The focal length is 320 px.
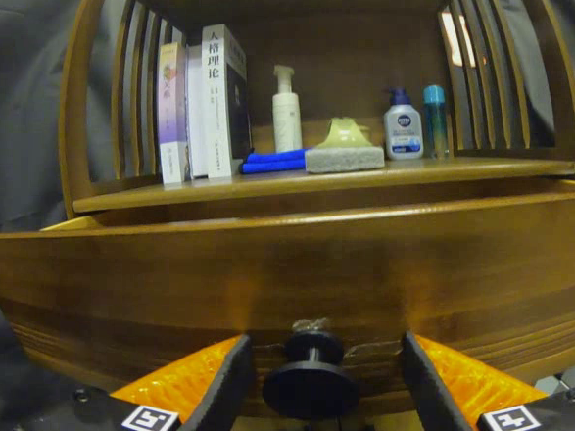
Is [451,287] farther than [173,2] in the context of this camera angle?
No

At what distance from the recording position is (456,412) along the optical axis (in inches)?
2.76

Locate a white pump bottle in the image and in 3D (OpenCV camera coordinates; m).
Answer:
(287, 111), at (-0.004, -0.189, 0.484)

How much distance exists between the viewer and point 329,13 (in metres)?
0.530

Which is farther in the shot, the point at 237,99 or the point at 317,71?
the point at 317,71

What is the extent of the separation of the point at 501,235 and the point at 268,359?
0.135m

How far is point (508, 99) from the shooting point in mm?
337

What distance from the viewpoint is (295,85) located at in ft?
1.879

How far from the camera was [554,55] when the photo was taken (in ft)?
0.652

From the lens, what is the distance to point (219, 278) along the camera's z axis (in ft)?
0.476

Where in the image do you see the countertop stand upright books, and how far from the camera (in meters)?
(204,106), 0.422 meters

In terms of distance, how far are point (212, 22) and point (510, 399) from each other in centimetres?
73.6

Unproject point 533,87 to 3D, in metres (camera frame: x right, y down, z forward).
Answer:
(0.824, -0.520, 0.778)

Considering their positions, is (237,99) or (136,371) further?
(237,99)

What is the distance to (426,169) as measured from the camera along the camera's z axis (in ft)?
0.818

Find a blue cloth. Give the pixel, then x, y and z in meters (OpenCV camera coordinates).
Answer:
(273, 157), at (-0.021, -0.093, 0.443)

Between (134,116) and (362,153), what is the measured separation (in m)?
0.346

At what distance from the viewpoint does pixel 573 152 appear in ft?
0.717

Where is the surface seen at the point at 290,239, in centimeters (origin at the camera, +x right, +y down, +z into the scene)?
(0.1, 1.2, 13.6)

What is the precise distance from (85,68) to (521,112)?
53.4cm

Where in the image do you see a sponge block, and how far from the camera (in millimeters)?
[344, 157], 269 millimeters
